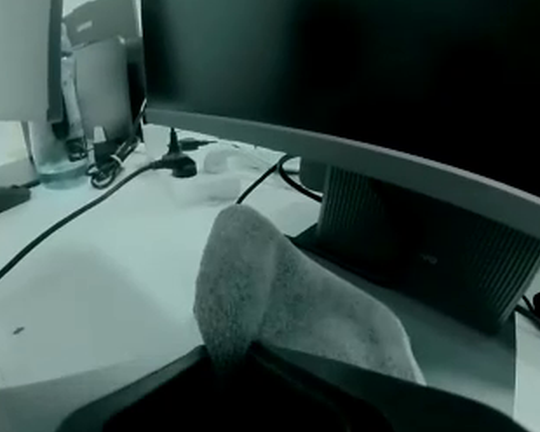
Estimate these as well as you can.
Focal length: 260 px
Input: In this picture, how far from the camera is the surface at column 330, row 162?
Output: 0.148 meters or so.
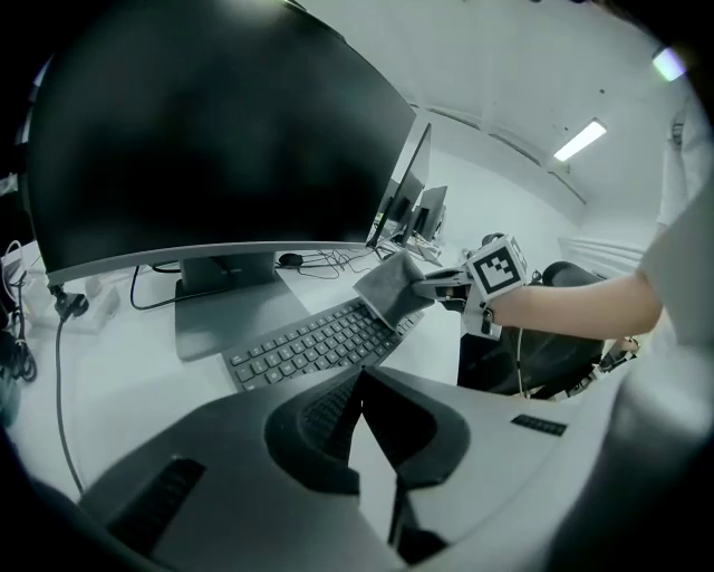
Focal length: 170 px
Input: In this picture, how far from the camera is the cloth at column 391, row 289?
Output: 0.325 meters or so.
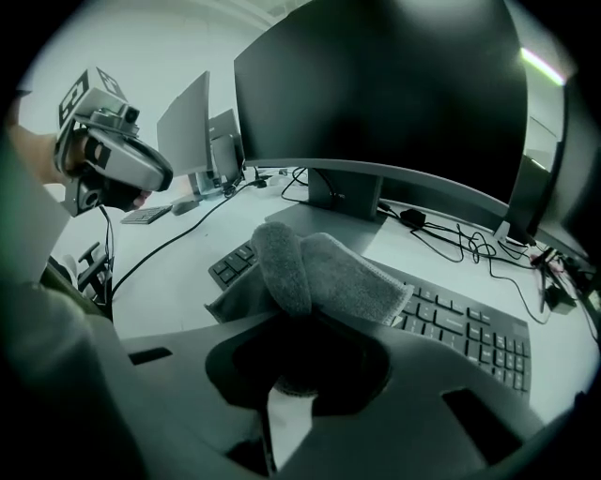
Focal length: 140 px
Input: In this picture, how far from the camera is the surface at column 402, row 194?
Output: 0.352 meters or so.
